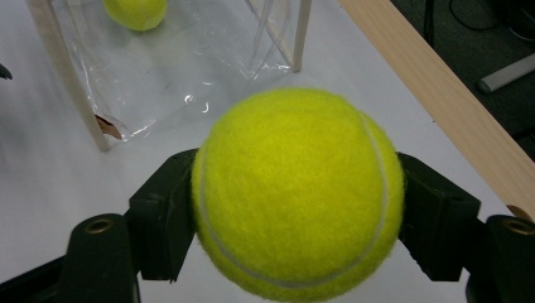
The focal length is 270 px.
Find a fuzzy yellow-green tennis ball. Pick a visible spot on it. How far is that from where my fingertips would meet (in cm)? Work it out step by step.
Where the fingertips would meet: at (288, 172), depth ≈ 11.2 cm
Fuzzy yellow-green tennis ball: at (138, 14), depth ≈ 29.8 cm
Ahead = object depth − fingertip depth = 29.8 − 11.2 = 18.6 cm
Right of the fingertips ≈ -14.9 cm
Down from the fingertips ≈ -15.9 cm
Total distance = √(ahead² + right² + down²) = √(18.6² + (-14.9)² + (-15.9)²) = 28.6 cm
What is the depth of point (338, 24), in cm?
37.1
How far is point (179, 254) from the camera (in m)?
0.076
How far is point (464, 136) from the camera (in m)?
0.340
